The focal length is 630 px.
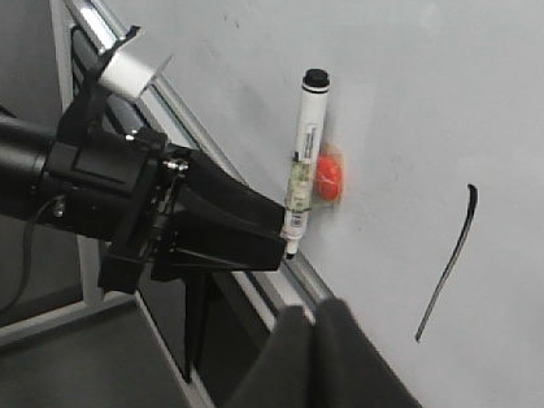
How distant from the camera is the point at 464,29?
26.1 cm

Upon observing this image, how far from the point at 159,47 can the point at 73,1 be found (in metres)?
0.530

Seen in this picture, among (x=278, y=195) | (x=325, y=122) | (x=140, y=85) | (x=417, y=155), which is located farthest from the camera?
(x=278, y=195)

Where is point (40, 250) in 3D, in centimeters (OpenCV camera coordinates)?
(-43.3, 8.5, 124.3)

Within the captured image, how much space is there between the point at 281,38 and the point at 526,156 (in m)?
0.195

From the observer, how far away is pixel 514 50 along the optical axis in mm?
242

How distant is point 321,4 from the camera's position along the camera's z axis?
34.9cm

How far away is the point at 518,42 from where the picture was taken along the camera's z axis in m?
0.239

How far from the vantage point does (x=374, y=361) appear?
0.291 feet

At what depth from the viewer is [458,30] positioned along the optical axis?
26.4cm

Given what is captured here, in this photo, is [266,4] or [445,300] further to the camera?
[266,4]

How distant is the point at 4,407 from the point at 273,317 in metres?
0.953

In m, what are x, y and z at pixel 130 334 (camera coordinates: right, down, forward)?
(-0.306, 0.283, 1.430)

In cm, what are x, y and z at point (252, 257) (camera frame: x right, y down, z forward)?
(-1.1, 3.2, 38.0)

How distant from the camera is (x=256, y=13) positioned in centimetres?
41.7

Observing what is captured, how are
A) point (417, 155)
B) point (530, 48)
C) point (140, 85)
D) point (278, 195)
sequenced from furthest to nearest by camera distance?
point (278, 195) > point (140, 85) > point (417, 155) > point (530, 48)

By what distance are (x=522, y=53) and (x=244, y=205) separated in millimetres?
198

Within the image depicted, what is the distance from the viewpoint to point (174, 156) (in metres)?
0.391

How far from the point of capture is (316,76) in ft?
1.113

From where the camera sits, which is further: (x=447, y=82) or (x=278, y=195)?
(x=278, y=195)

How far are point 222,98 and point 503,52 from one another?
0.286 metres

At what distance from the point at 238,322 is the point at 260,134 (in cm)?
25.5

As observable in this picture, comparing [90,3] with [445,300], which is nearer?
[445,300]
